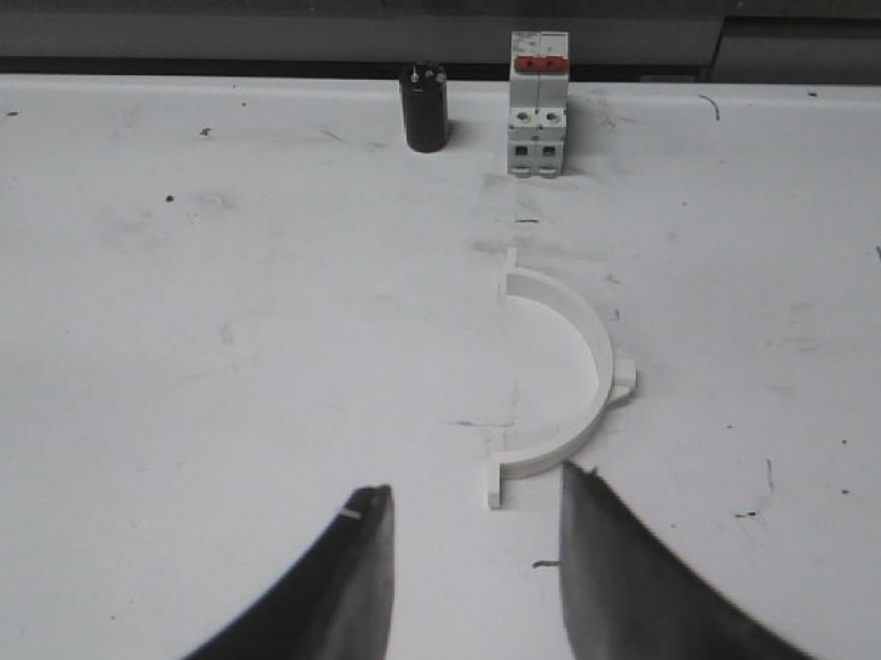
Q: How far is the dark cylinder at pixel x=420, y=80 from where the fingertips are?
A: Approximately 15.4 inches.
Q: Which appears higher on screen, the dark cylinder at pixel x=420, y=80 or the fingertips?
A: The dark cylinder at pixel x=420, y=80.
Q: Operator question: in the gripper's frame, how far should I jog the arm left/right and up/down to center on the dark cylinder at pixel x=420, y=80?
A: Left 1.4 inches, up 2.4 inches.
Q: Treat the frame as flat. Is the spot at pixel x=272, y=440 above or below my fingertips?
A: Above.
